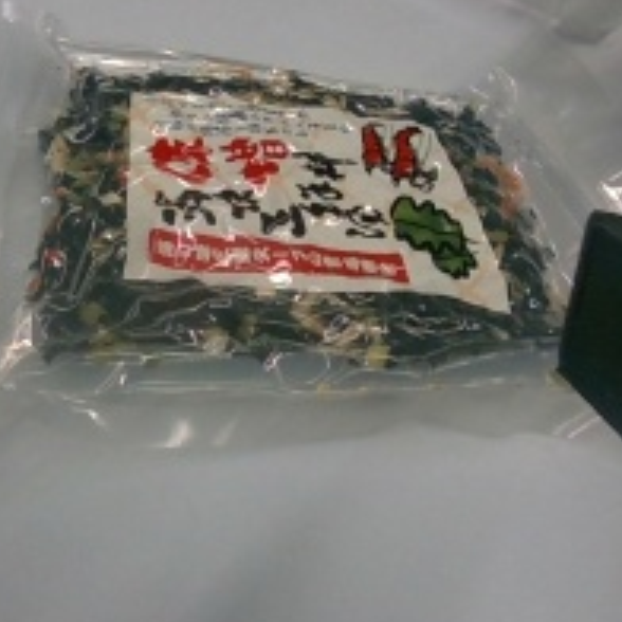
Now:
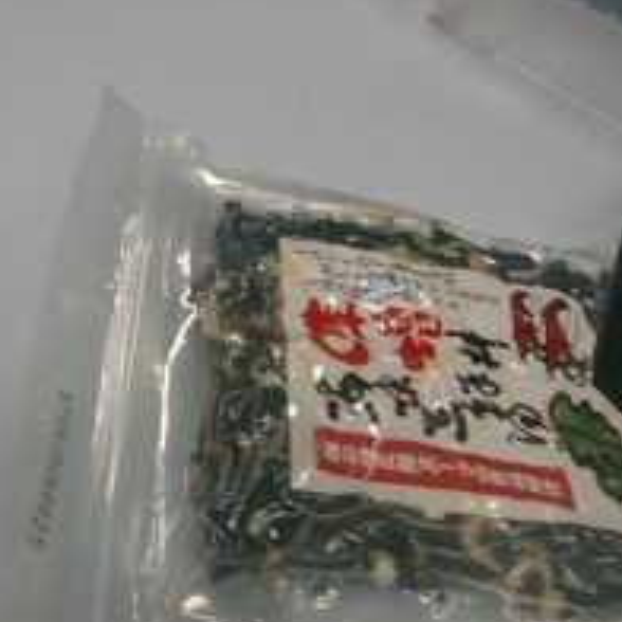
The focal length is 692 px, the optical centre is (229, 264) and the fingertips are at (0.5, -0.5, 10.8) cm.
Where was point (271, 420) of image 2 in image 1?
[110, 231]
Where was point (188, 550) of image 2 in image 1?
[23, 338]
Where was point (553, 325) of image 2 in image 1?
[404, 146]
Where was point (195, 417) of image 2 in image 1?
[37, 234]
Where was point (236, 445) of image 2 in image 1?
[74, 252]
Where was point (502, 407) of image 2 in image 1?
[343, 208]
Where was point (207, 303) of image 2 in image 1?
[55, 146]
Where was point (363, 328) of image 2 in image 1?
[209, 156]
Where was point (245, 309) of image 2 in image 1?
[93, 148]
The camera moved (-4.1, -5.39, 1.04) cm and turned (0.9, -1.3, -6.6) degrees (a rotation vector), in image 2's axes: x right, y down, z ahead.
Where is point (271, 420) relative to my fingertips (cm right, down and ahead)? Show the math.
In image 1: (110, 231)
Lens distortion: small
Corrected for the turn = (110, 231) rotated by (-0.9, 1.3, 6.6) degrees = (130, 229)
Parallax in y = 229 - 420 = -191 px
Pixels from centre = 229 - 264 = -35 px
Depth = (focal length * move down - pixels from centre * move ahead) / parallax = (692 * (-5.39) - (-35) * 1.04) / (-191) = (-3729.88 - (-36.4)) / (-191) = -3693.48 / (-191) = 19.3 cm
Right of the camera = (x - centre x) * depth / focal length = (271 - 229) * 19.3 / 692 = 1.2 cm
Down from the camera = (y - centre y) * depth / focal length = (420 - 264) * 19.3 / 692 = 4.4 cm
Offset = (right, down, depth) - fingertips = (1.2, 4.4, 19.3) - (0.5, -0.5, 10.8) = (0.7, 4.9, 8.5) cm
Is that point where the fingertips would close? no
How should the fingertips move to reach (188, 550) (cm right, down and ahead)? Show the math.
In image 1: (23, 338)
Lens distortion: small
Corrected for the turn = (23, 338) rotated by (-0.9, 1.3, 6.6) degrees = (32, 325)
Parallax in y = 325 - 550 = -225 px
Pixels from centre = 325 - 264 = 61 px
Depth = (focal length * move down - pixels from centre * move ahead) / parallax = (692 * (-5.39) - 61 * 1.04) / (-225) = (-3729.88 - 63.44) / (-225) = -3793.32 / (-225) = 16.9 cm
Right of the camera = (x - centre x) * depth / focal length = (188 - 229) * 16.9 / 692 = -1.0 cm
Down from the camera = (y - centre y) * depth / focal length = (550 - 264) * 16.9 / 692 = 7.0 cm
Offset = (right, down, depth) - fingertips = (-1.0, 7.0, 16.9) - (0.5, -0.5, 10.8) = (-1.5, 7.5, 6.1) cm
Is that point where the fingertips would close? no
